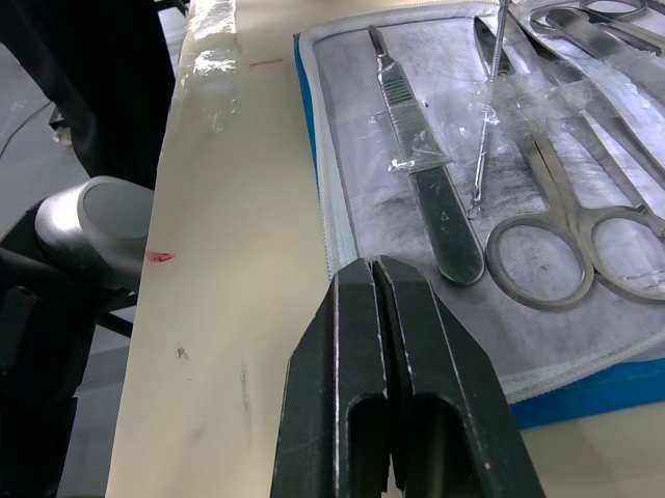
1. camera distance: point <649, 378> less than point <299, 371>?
no
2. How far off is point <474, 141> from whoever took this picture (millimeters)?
125 mm
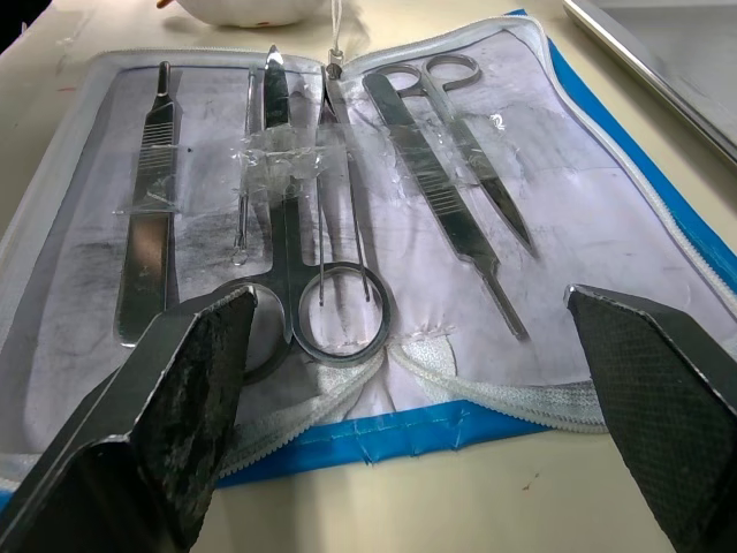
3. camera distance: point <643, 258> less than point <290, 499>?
no
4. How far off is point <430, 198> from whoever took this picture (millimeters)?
131 mm
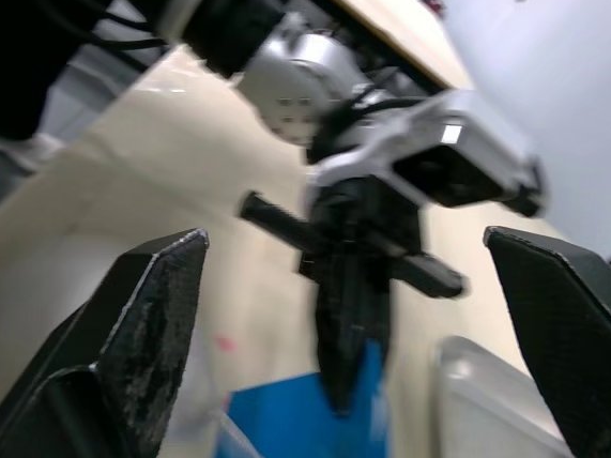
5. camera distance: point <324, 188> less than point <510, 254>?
no
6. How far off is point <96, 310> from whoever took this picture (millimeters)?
63 mm
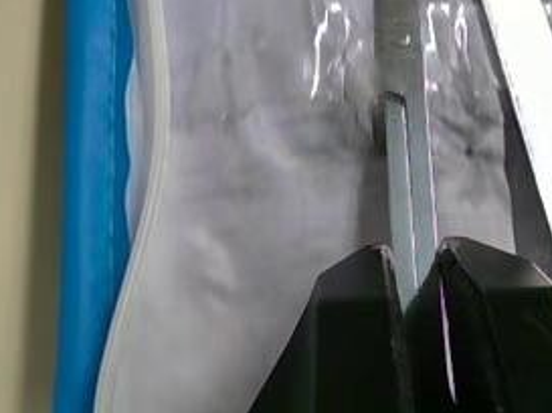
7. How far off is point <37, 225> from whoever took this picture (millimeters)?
140 mm
